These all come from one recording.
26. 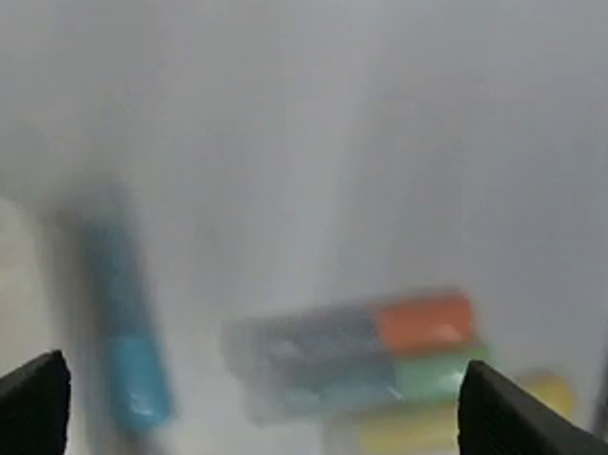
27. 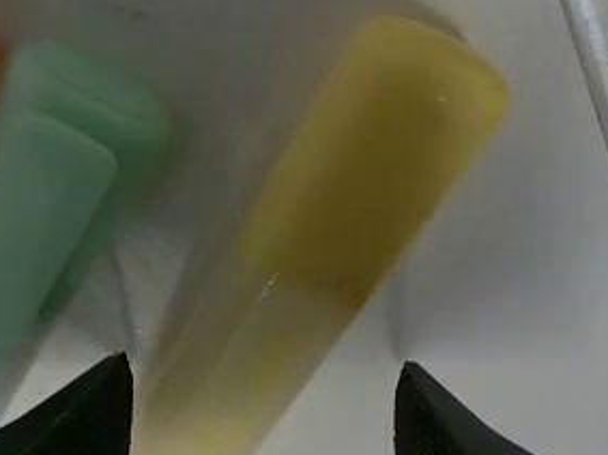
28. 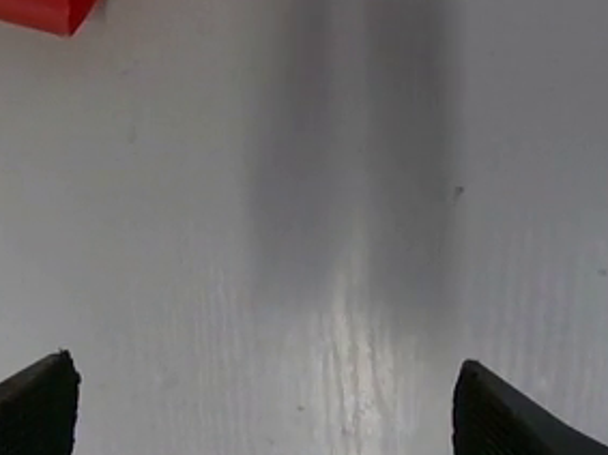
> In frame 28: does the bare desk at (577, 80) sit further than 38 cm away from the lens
No.
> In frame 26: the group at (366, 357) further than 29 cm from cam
Yes.
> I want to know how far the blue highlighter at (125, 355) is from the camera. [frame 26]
Measured from the camera, the blue highlighter at (125, 355) is 37.5 cm away.
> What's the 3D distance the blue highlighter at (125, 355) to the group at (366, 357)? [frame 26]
The estimated distance from the group at (366, 357) to the blue highlighter at (125, 355) is 11.1 cm.
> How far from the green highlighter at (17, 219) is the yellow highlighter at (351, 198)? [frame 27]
The actual distance between the yellow highlighter at (351, 198) and the green highlighter at (17, 219) is close to 5.0 cm.
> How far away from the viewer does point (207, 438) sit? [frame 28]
Point (207, 438) has a depth from the camera of 24.2 cm.
